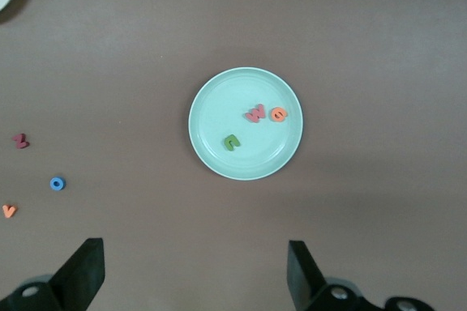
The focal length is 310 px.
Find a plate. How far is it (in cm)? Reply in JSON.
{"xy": [225, 109], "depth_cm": 55.8}
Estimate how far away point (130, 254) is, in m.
0.622
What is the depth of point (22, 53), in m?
0.555
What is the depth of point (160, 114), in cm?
57.0
